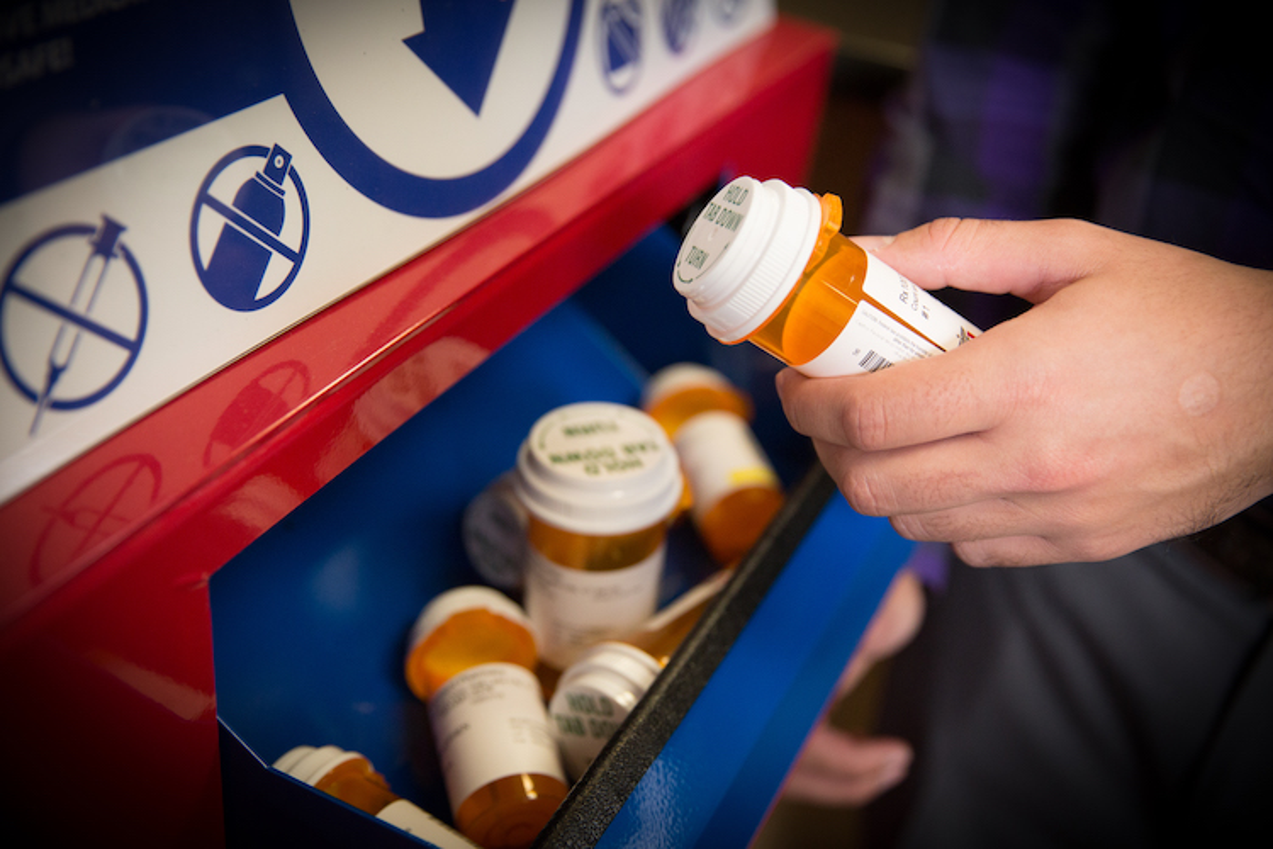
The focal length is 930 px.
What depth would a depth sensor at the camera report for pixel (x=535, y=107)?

29.1 centimeters

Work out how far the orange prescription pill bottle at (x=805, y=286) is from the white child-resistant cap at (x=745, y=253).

2.2 centimeters

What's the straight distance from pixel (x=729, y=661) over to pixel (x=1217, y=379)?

14.7 centimeters

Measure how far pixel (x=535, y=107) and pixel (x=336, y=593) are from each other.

16.8 centimeters

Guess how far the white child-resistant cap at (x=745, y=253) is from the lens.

21.7 centimeters

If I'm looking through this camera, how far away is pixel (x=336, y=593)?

30.5 centimeters

